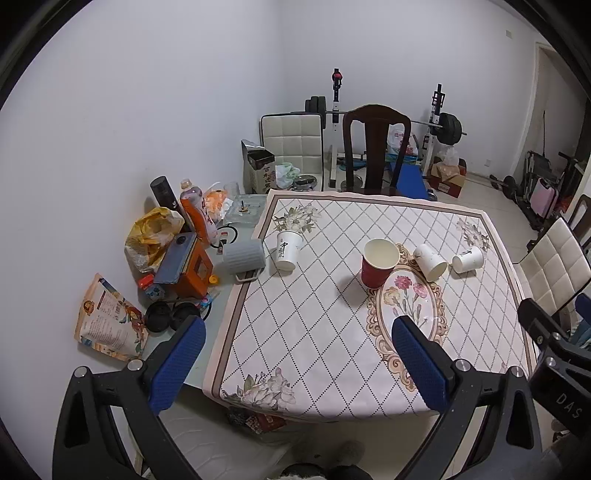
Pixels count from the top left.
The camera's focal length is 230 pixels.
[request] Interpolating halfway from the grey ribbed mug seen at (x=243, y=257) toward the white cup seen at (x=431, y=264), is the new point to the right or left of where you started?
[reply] right
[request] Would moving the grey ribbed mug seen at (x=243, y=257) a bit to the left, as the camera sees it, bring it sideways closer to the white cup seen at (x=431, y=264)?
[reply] no
